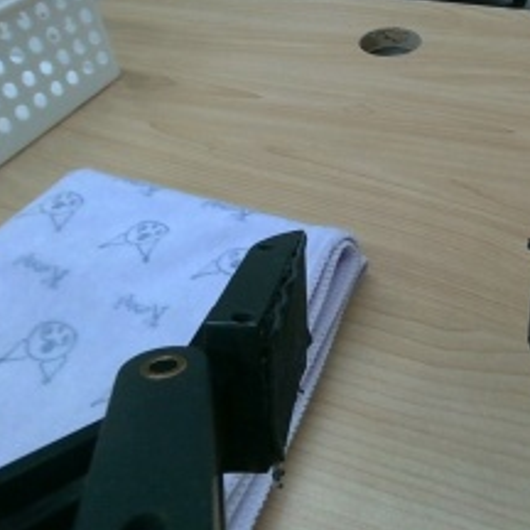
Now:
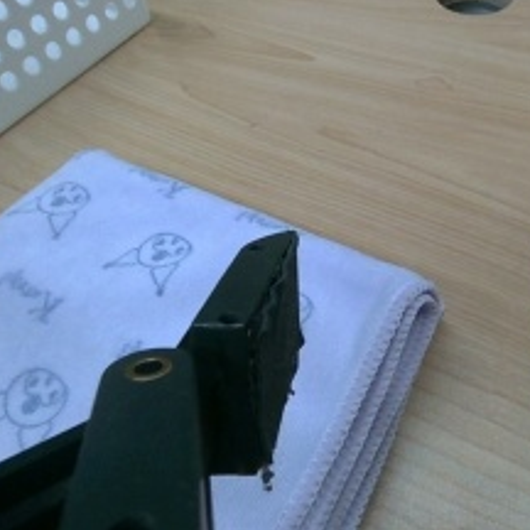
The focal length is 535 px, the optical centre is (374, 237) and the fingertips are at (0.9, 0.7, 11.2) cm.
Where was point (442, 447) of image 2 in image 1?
[370, 360]
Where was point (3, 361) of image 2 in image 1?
[23, 318]
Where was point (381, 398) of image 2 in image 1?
[320, 331]
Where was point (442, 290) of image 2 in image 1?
[365, 250]
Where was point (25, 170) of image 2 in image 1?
[20, 195]
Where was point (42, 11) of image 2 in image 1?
[32, 67]
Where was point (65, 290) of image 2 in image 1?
[69, 264]
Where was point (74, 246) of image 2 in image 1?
[74, 235]
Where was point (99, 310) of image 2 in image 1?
[98, 276]
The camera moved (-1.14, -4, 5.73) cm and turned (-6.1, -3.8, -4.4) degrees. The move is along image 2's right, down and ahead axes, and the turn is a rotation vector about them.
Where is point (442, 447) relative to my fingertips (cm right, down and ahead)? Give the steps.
In image 1: (370, 360)
Lens distortion: small
Corrected for the turn = (370, 360) rotated by (6.1, 3.8, 4.4) degrees = (398, 302)
Shift in y = 302 - 447 = -145 px
Pixels from centre = 302 - 237 = 65 px
Depth = (focal length × move down - pixels from centre × move ahead) / shift = (535 × (-4) - 65 × 5.73) / (-145) = (-2140 - 372.45) / (-145) = -2512.45 / (-145) = 17.3 cm
Right of the camera = (x - centre x) × depth / focal length = (442 - 374) × 17.3 / 535 = 2.2 cm
Down from the camera = (y - centre y) × depth / focal length = (447 - 237) × 17.3 / 535 = 6.8 cm
Offset = (right, down, depth) - fingertips = (2.2, 6.8, 17.3) - (0.9, 0.7, 11.2) = (1.3, 6.1, 6.1) cm
If I closed now, would that point be between the fingertips? no
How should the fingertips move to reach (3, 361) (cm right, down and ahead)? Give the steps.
In image 1: (23, 318)
Lens distortion: small
Corrected for the turn = (23, 318) rotated by (6.1, 3.8, 4.4) degrees = (71, 234)
Shift in y = 234 - 361 = -127 px
Pixels from centre = 234 - 237 = -3 px
Depth = (focal length × move down - pixels from centre × move ahead) / shift = (535 × (-4) - (-3) × 5.73) / (-127) = (-2140 - (-17.19)) / (-127) = -2122.81 / (-127) = 16.7 cm
Right of the camera = (x - centre x) × depth / focal length = (3 - 374) × 16.7 / 535 = -11.6 cm
Down from the camera = (y - centre y) × depth / focal length = (361 - 237) × 16.7 / 535 = 3.9 cm
Offset = (right, down, depth) - fingertips = (-11.6, 3.9, 16.7) - (0.9, 0.7, 11.2) = (-12.5, 3.2, 5.5) cm
If I closed now, would that point be between the fingertips? no
